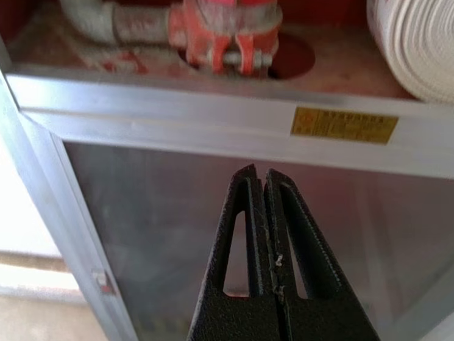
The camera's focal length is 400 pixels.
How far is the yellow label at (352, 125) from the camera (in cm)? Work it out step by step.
True size ≈ 9.0 cm
Opposite edges: (293, 120), (393, 130)
Size in the image = √((393 - 293)² + (130 - 120)²) = 100 px
Distance from the camera = focal length × true size / size in the image = 400 × 9.0 / 100 = 36.0 cm
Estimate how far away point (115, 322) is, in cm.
80.2
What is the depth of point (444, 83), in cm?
35.2
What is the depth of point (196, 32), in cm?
37.1
